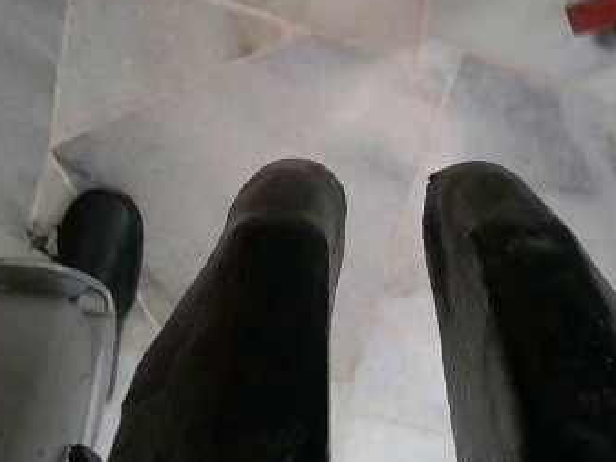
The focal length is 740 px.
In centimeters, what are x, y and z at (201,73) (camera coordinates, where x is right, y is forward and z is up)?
(-9.4, 64.5, 14.0)

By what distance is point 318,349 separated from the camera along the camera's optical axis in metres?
0.066

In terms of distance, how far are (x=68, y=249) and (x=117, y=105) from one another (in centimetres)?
13.1

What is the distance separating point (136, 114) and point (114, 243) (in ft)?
0.383

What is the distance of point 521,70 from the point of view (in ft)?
2.281

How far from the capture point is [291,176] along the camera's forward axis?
0.288 ft

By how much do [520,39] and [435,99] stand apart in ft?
0.338

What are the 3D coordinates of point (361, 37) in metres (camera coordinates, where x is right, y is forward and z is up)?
(0.049, 0.663, 0.179)

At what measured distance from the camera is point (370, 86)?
2.206 ft

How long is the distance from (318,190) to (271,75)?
1.925 ft

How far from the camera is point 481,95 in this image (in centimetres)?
69.2

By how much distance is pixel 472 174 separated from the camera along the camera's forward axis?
0.298 ft

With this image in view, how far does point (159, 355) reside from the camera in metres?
0.067

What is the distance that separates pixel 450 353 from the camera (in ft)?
0.288

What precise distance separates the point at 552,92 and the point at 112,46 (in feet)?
1.369

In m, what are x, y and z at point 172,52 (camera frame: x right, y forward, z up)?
(-0.119, 0.638, 0.158)

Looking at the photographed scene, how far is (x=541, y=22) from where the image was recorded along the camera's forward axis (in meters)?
0.690

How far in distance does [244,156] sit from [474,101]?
0.739 feet
